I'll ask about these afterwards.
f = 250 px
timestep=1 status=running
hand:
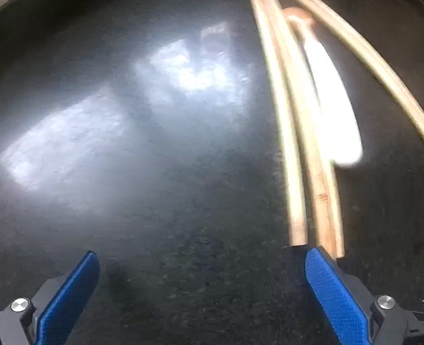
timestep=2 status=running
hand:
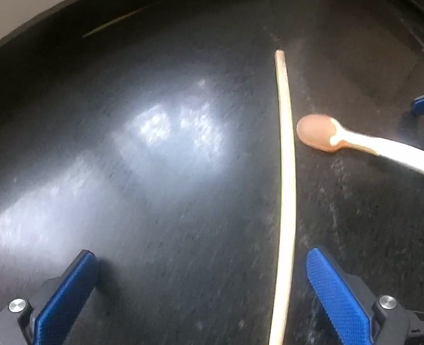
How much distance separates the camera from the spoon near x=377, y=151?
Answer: 138 mm
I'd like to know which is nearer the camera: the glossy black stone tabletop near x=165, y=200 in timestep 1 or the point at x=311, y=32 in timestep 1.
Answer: The glossy black stone tabletop near x=165, y=200 in timestep 1
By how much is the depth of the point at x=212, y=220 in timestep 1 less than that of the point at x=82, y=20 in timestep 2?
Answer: 53 mm
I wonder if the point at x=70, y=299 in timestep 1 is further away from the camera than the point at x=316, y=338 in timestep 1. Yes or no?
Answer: No
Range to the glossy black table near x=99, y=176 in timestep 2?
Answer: 127 mm
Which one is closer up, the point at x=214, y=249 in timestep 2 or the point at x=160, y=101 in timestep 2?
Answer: The point at x=214, y=249 in timestep 2
